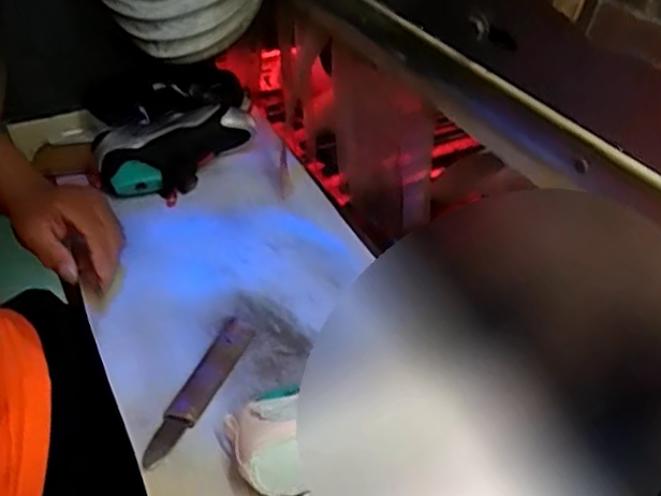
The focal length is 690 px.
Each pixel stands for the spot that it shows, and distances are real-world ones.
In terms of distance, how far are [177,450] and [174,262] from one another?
246mm

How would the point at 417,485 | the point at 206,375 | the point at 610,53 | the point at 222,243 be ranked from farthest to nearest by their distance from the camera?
the point at 222,243 → the point at 206,375 → the point at 417,485 → the point at 610,53

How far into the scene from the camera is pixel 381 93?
0.795 m

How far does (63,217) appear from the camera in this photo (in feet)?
2.070

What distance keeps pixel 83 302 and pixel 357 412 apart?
0.312 metres

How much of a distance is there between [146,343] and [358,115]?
0.369 m

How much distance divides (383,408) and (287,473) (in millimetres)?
82

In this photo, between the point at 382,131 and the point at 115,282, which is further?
the point at 382,131

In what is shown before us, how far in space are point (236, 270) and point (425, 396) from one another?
29.9cm

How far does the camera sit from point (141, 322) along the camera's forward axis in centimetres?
66.0

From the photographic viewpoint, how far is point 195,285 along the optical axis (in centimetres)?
71.0

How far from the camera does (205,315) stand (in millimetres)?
661

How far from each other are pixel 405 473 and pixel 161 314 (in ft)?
0.973

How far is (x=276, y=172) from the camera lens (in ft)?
2.758

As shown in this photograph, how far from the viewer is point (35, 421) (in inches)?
25.09

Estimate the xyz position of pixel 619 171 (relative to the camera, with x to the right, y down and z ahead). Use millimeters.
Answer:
(176, -47, 420)

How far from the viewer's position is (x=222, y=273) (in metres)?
0.722

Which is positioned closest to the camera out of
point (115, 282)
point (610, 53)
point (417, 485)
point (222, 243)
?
point (610, 53)

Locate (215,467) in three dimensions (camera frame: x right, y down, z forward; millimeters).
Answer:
(-88, 167, 528)

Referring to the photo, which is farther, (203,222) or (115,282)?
(203,222)

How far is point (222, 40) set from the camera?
84.4cm

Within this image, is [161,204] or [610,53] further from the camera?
[161,204]

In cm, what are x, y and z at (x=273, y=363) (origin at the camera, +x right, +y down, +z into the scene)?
(-5.1, 10.2, 61.3)
